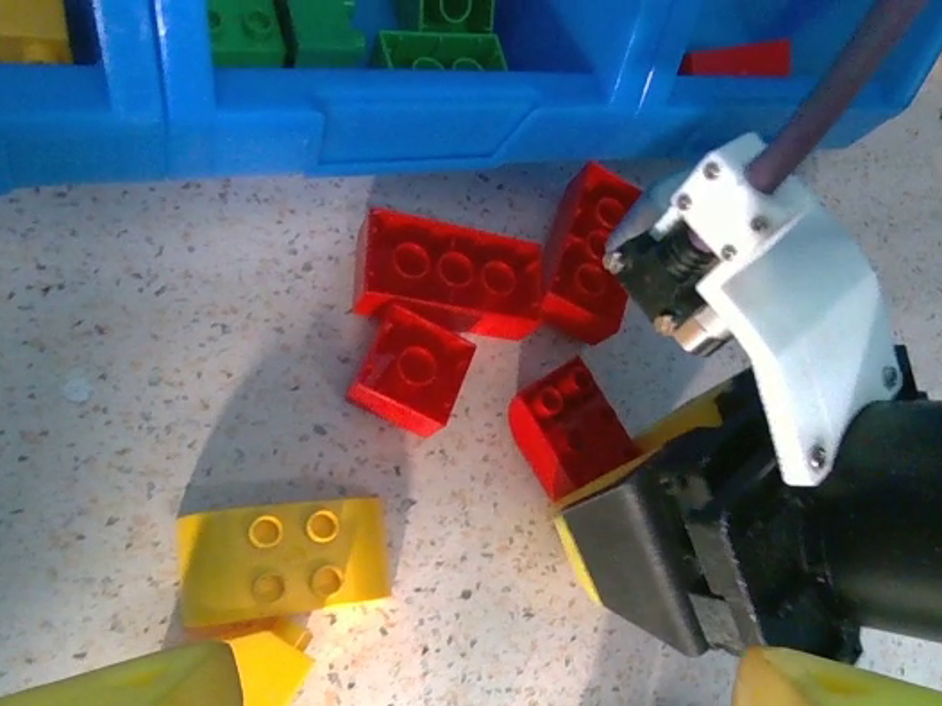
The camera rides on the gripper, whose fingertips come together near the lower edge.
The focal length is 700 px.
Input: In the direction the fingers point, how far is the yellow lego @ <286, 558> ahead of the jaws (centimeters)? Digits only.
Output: 9.2
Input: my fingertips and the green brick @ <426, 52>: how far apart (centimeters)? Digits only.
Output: 23.5
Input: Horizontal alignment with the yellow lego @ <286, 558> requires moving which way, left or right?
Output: left
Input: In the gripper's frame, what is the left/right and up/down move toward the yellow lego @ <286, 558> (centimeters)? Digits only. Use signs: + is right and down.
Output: (-5.7, 5.1)
